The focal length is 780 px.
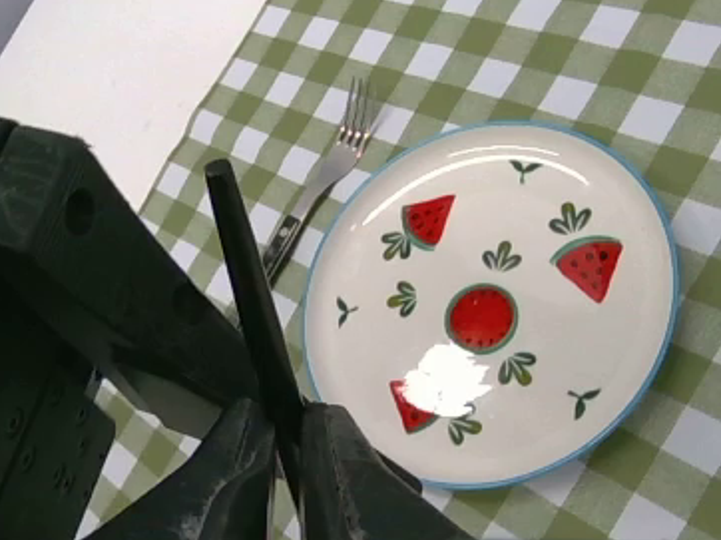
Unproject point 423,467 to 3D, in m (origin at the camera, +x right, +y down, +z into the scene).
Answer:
(0.032, 0.102, 0.404)

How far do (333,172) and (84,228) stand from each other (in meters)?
0.399

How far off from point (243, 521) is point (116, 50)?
0.675 m

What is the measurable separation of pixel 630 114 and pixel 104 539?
419 millimetres

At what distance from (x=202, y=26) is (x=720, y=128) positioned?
0.407m

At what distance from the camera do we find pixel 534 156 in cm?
44.6

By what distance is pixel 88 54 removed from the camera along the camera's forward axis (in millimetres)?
707

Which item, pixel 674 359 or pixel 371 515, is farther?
pixel 674 359

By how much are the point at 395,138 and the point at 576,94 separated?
11.2 cm

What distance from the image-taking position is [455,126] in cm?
49.0

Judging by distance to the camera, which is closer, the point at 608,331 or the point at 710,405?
the point at 710,405

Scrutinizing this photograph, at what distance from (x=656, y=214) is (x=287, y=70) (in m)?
0.293

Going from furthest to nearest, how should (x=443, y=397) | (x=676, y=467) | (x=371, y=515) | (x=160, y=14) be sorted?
(x=160, y=14), (x=443, y=397), (x=676, y=467), (x=371, y=515)

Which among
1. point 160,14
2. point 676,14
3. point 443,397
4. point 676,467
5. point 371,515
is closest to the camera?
point 371,515

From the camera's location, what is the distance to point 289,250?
512 millimetres

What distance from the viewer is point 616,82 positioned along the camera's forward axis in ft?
1.483

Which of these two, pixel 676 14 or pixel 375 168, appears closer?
pixel 676 14

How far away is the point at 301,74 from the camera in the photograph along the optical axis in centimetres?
56.8

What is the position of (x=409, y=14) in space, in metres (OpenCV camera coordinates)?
(0.032, -0.171, 0.542)

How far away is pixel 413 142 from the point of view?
50.1 centimetres

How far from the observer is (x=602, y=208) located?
418 mm

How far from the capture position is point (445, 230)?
458 millimetres

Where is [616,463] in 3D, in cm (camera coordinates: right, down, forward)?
(12.1, 9.2, 37.6)
